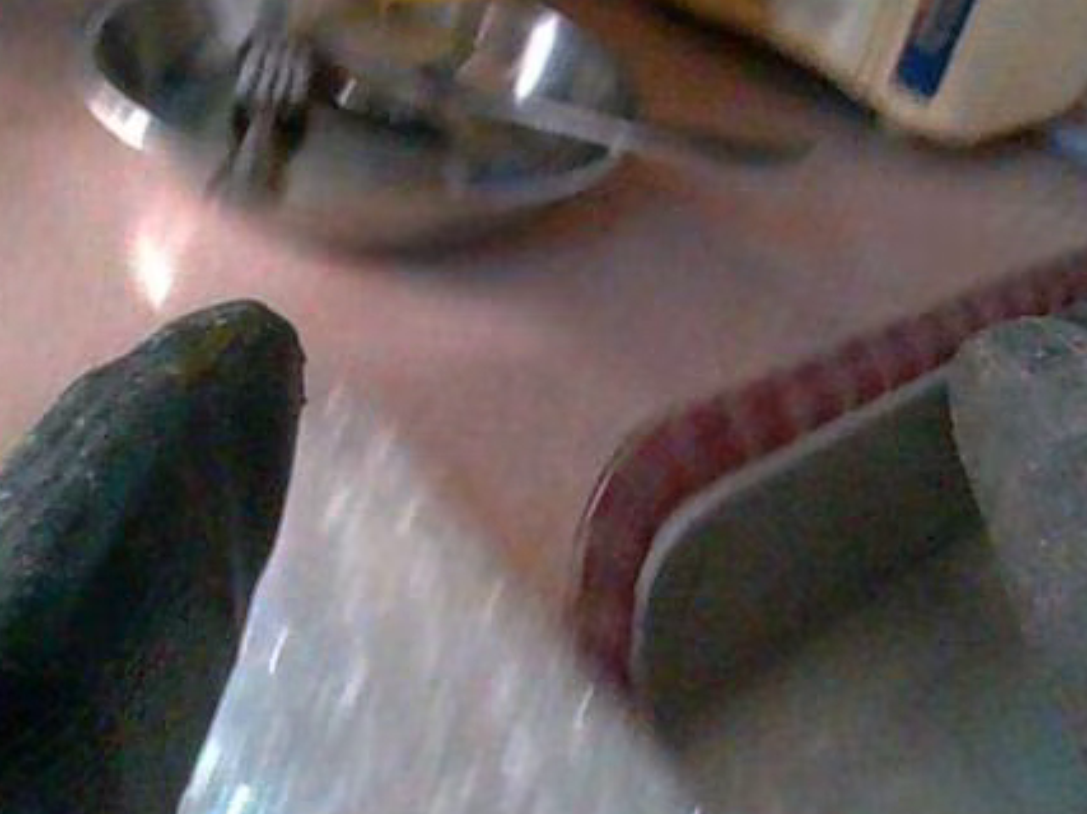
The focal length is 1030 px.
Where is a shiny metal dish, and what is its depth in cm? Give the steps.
Position in the image: (146, 47)
Endpoints: (88, 67), (615, 153)
Size in the image = sqrt((615 - 88)^2 + (153 - 67)^2) = 534 px
Physical size ≈ 14.2 cm
Depth = focal length * physical size / size in the image = 1030 * 14.2 / 534 = 27.4 cm
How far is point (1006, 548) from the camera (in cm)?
8.8
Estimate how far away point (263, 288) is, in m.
0.255
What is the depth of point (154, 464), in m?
0.069
